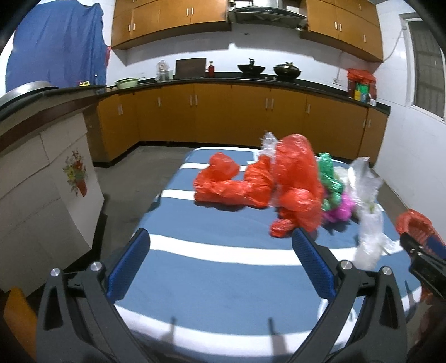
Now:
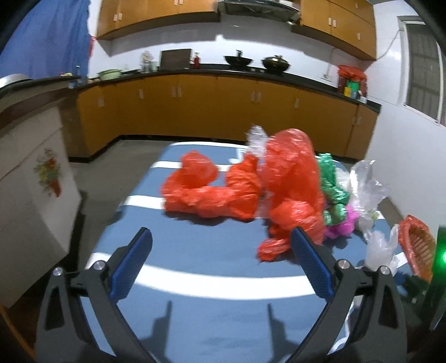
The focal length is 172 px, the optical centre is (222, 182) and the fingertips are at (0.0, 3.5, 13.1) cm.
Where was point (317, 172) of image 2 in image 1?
[314, 167]
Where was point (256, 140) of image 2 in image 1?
[268, 143]
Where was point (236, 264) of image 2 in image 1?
[253, 238]
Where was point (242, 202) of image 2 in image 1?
[257, 192]
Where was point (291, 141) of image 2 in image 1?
[294, 144]
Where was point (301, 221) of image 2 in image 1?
[302, 203]
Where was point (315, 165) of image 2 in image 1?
[313, 161]
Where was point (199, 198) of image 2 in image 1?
[224, 189]
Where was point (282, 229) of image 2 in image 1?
[288, 211]
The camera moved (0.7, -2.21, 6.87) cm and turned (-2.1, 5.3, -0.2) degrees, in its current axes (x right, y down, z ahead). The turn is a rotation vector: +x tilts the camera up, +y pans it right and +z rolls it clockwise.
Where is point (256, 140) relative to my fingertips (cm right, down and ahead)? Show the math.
Match in image 1: (268, 143)
Lens distortion: small
Corrected for the turn = (268, 143) rotated by (2.1, -5.3, 0.2) degrees = (252, 137)
Disparity in x = 252 - 256 = -4 px, too small to triangulate
Estimated depth: about 26.0 cm
Right of the camera: about 5.2 cm
Down from the camera: about -6.7 cm
Offset = (right, down, depth) - fingertips = (5.2, -6.7, 26.0) - (0.0, 3.5, 13.1) = (5.2, -10.2, 12.9) cm
Between the fingers? no
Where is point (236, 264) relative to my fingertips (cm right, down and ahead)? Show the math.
Match in image 1: (253, 238)
Lens distortion: too large to triangulate
Estimated depth: about 19.5 cm
Right of the camera: about 1.8 cm
Down from the camera: about 10.1 cm
Offset = (right, down, depth) - fingertips = (1.8, 10.1, 19.5) - (0.0, 3.5, 13.1) = (1.8, 6.6, 6.4) cm
Between the fingers? no
